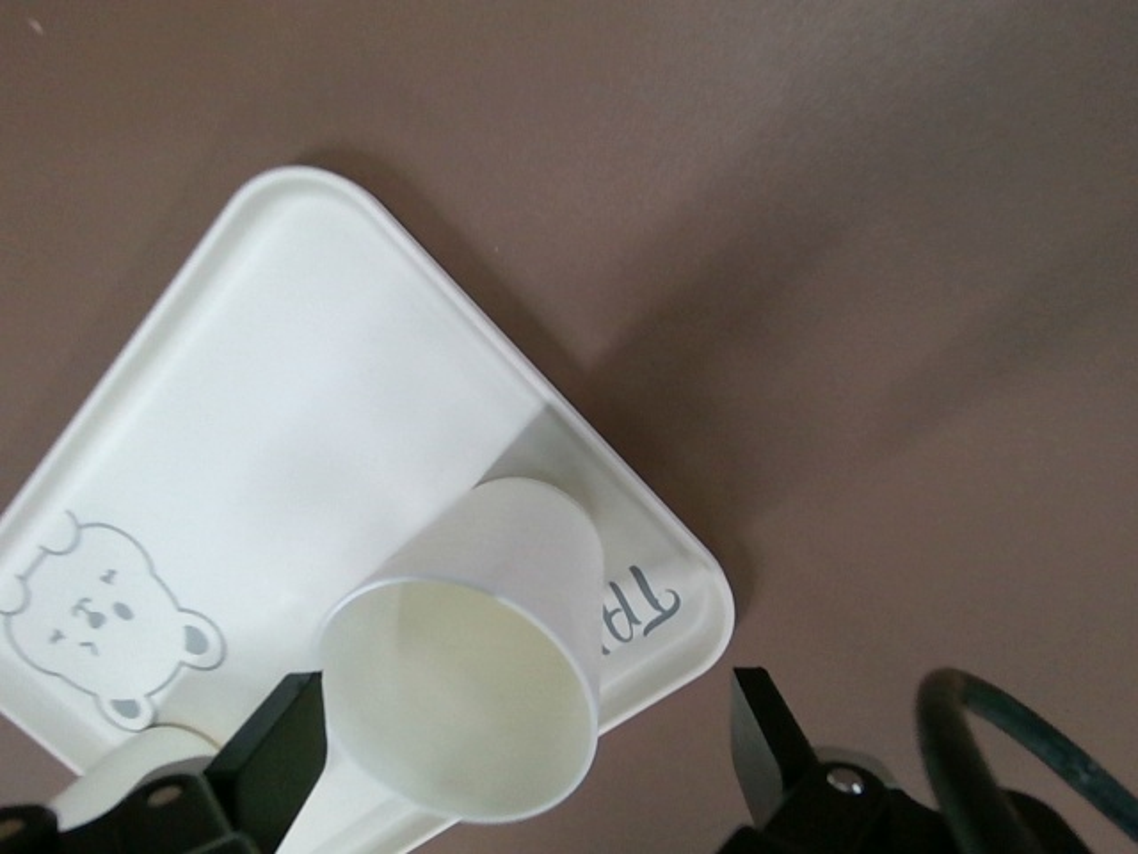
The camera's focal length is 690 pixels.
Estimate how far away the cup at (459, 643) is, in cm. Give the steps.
True size: about 8.9 cm
Opposite edges: (454, 819), (465, 497)
Size in the image = sqrt((465 - 454)^2 + (819 - 497)^2) = 322 px
Depth = focal length * true size / size in the image = 690 * 8.9 / 322 = 19.1 cm
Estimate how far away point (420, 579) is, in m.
0.159
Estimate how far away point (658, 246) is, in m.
0.209
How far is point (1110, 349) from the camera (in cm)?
19.6
